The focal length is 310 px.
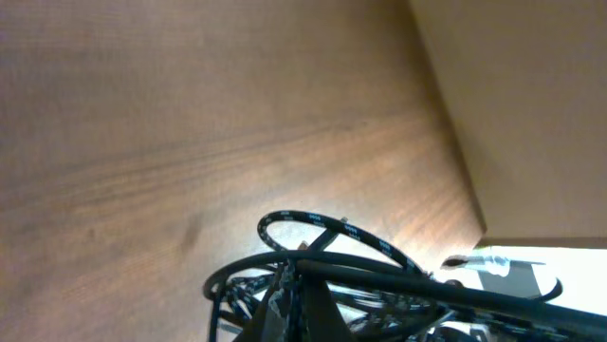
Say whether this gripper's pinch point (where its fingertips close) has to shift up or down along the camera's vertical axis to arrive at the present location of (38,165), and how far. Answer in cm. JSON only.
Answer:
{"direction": "up", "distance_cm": 3.9}

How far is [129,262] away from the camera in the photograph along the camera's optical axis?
310mm

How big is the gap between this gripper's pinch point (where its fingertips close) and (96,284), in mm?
286

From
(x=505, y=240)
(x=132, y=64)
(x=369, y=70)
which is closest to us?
(x=132, y=64)

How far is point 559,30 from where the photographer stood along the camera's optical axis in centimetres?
64.6

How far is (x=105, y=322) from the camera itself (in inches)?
11.33

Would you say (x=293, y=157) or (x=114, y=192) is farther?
(x=293, y=157)

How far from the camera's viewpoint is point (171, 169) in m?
0.355

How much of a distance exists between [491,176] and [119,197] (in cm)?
85.1

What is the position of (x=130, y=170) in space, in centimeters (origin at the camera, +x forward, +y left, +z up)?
(32.8, 18.6, 0.1)

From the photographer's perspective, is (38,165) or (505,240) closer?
(38,165)

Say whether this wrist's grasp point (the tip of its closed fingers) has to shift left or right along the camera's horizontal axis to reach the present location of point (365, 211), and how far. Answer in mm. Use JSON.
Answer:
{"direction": "right", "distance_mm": 110}

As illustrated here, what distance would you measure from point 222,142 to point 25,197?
0.665 feet

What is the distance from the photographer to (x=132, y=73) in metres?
0.350

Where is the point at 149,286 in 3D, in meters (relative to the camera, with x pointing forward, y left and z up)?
(0.317, 0.160, -0.119)

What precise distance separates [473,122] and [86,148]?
840 millimetres

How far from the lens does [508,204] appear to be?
2.642 ft

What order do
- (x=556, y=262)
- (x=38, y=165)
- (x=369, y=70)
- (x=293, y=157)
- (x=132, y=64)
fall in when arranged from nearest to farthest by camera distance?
1. (x=38, y=165)
2. (x=132, y=64)
3. (x=293, y=157)
4. (x=369, y=70)
5. (x=556, y=262)

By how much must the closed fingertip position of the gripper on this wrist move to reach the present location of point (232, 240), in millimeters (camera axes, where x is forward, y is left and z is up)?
(289, 88, -52)

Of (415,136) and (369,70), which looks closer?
(369,70)

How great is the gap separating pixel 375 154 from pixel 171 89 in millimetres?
383

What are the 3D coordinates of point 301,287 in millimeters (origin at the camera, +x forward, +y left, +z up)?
(76, 1, -29)

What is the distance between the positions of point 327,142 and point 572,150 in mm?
585

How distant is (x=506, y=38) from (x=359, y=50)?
36.6 centimetres

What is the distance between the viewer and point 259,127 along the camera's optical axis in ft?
1.457

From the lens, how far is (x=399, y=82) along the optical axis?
0.720m

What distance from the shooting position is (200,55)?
410 mm
